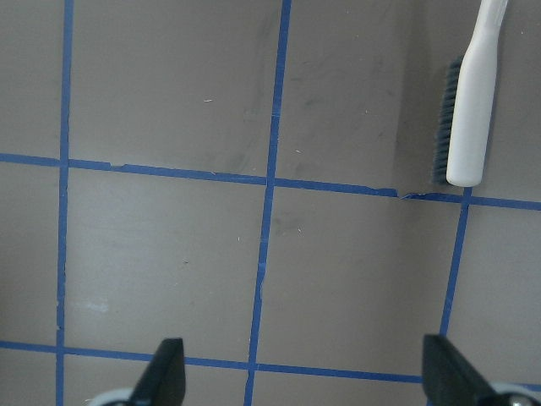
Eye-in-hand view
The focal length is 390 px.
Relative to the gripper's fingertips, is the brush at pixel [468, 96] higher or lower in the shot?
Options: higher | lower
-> higher
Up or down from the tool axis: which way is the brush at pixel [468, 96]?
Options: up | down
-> up
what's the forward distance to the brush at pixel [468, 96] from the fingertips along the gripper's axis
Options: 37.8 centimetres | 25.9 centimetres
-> 25.9 centimetres
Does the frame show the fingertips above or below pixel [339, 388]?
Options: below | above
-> above
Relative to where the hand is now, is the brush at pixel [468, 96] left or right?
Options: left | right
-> right
